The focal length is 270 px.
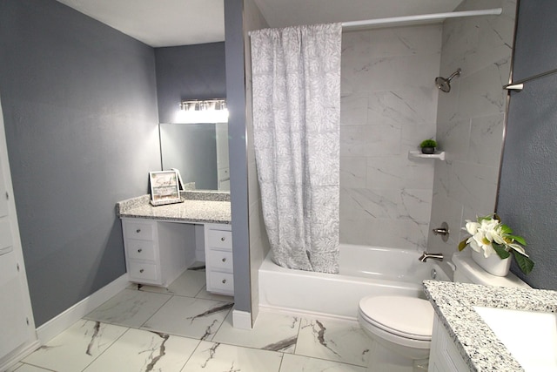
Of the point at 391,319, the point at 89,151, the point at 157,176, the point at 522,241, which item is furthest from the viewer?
the point at 157,176

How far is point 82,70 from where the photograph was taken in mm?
2127

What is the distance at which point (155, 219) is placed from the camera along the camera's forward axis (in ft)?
7.89

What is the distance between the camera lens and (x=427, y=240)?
254cm

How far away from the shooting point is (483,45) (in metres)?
1.69

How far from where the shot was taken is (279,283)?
7.07 ft

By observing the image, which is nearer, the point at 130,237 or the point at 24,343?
the point at 24,343

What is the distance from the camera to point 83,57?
214 cm

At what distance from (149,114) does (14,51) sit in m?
1.19

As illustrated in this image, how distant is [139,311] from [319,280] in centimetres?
151

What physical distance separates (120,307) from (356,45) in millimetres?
3064

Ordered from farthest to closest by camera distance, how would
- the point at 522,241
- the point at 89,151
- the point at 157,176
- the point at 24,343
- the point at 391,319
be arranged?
the point at 157,176
the point at 89,151
the point at 24,343
the point at 391,319
the point at 522,241

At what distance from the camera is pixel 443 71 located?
2.27 m

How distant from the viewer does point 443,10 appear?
2.10 meters

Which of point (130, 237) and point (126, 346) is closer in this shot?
point (126, 346)

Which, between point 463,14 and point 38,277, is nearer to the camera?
point 463,14

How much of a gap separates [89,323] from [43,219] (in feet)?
2.86

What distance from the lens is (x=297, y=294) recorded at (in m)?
2.13

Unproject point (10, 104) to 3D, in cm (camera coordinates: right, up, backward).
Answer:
(-163, 49, -167)

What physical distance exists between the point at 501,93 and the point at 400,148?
3.36ft

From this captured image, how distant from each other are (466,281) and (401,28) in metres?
2.07

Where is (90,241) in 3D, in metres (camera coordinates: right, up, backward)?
(-1.54, -0.45, -2.24)

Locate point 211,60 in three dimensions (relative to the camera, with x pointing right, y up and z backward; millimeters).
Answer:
(-678, 1260, -2760)
